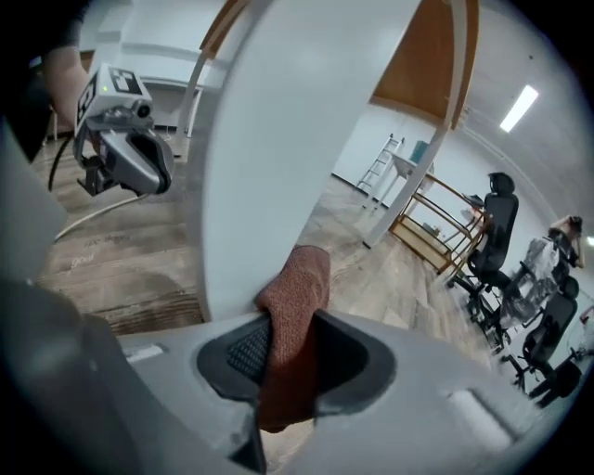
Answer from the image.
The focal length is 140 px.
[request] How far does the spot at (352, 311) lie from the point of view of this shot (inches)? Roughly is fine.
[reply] 12
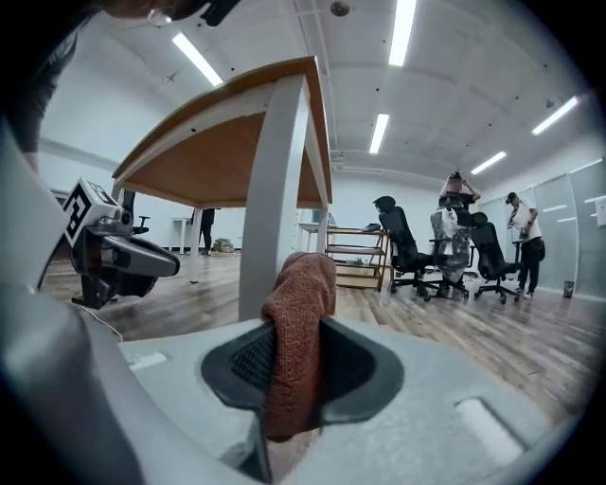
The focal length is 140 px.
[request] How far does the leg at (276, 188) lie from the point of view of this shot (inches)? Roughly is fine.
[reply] 6
